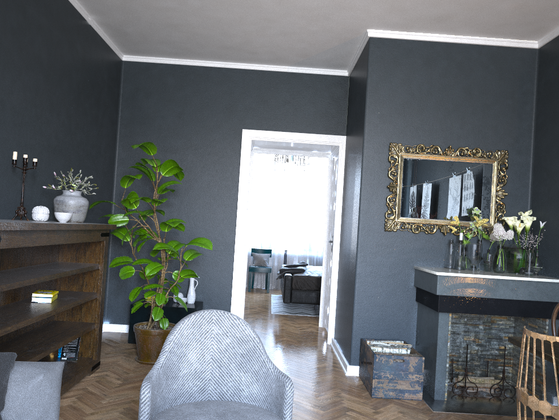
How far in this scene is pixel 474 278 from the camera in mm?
3757

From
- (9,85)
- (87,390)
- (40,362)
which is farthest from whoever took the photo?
(87,390)

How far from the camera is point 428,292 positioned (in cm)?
401

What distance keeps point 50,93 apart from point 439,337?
3.49 m

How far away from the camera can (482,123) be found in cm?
441

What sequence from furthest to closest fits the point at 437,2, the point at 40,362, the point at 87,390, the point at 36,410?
1. the point at 437,2
2. the point at 87,390
3. the point at 40,362
4. the point at 36,410

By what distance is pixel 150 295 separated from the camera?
423cm

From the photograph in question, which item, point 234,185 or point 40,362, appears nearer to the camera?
point 40,362

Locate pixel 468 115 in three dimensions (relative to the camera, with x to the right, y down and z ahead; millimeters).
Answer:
(1659, -826, 4412)

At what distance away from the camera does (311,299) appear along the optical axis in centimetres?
718

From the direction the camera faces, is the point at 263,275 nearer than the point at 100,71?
No

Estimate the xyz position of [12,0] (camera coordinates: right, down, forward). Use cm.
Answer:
(-171, -134, 324)

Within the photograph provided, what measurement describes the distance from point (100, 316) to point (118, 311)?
1470mm

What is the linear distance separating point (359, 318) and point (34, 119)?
9.88 ft

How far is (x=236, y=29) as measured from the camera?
4.59m

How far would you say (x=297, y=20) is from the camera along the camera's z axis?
4290 mm

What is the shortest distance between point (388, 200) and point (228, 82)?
2.33m

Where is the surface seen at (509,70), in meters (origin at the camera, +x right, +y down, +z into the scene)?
(2.03, -1.23, 4.43)

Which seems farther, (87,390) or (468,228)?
(468,228)

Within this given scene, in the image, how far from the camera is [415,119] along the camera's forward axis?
4.40 meters

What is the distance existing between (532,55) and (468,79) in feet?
1.98

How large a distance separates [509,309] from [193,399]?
2.60 m

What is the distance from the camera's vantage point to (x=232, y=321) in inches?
94.1
